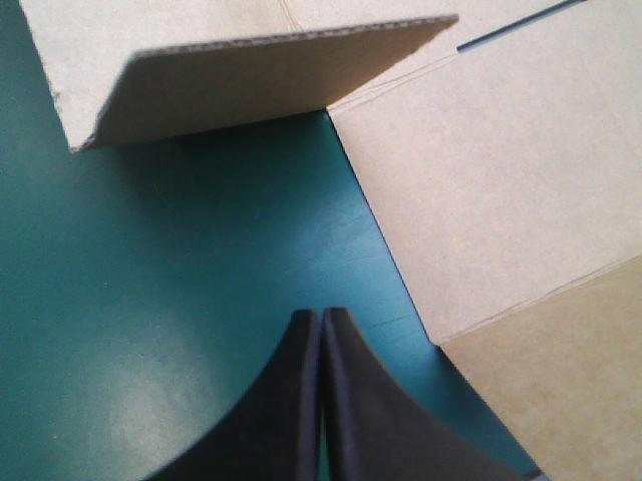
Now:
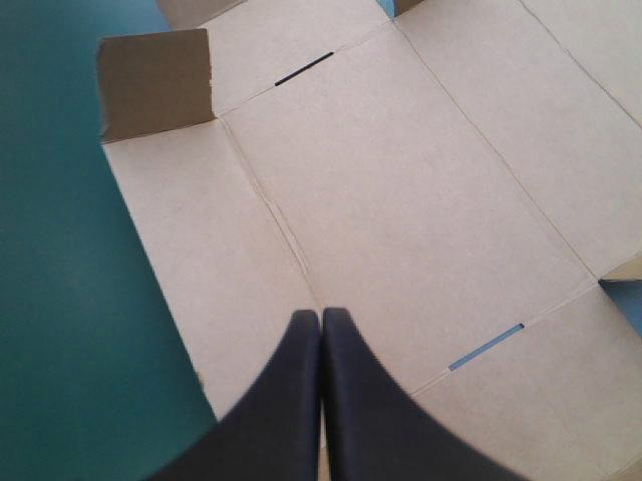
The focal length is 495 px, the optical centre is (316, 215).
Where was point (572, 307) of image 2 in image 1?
out of view
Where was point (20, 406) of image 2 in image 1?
out of view
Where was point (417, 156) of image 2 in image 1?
out of view
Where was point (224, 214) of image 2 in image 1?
out of view
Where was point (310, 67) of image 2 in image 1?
out of view
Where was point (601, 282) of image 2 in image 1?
out of view
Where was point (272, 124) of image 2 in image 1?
out of view
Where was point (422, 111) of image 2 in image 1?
out of view
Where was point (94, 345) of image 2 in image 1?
out of view
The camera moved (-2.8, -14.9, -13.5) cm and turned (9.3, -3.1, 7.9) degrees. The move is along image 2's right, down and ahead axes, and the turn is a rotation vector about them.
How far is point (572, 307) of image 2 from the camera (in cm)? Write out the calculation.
Same point in image 1: out of view, so can't triangulate
Depth ≈ 34.9 cm
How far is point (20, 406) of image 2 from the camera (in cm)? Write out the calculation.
Same point in image 1: out of view, so can't triangulate
Depth ≈ 38.2 cm
